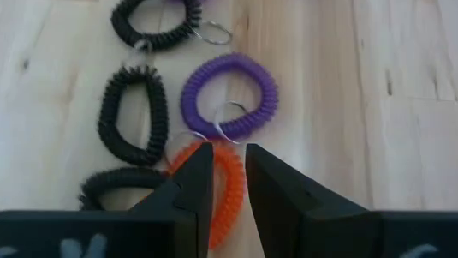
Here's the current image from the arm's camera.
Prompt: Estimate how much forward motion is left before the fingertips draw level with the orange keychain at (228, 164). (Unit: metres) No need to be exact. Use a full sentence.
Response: Moving straight along its axis, the tool tip reaches the level of the orange keychain at (228, 164) after 0.03 m.

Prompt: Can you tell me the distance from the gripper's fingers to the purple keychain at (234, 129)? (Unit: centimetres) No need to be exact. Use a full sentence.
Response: Measured at the fingertips, my distance to the purple keychain at (234, 129) is 4 cm.

